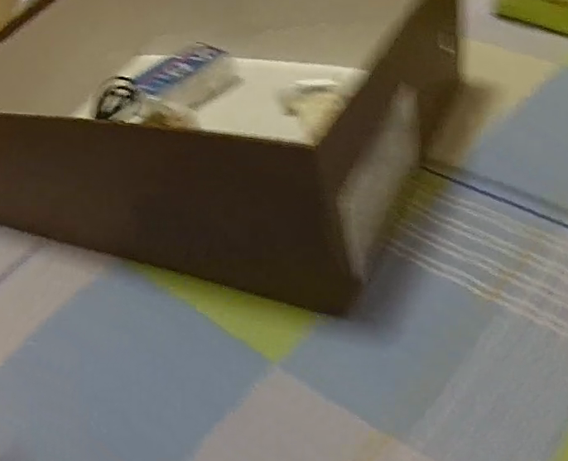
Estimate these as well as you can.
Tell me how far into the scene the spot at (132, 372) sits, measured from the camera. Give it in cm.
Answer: 33.8 cm
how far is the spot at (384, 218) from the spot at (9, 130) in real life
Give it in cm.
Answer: 23.3 cm
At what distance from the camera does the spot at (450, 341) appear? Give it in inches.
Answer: 12.3 in
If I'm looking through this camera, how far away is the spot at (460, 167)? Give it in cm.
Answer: 40.6 cm
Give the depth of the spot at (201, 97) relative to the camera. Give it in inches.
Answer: 20.3 in
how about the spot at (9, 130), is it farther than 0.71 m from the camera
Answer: no
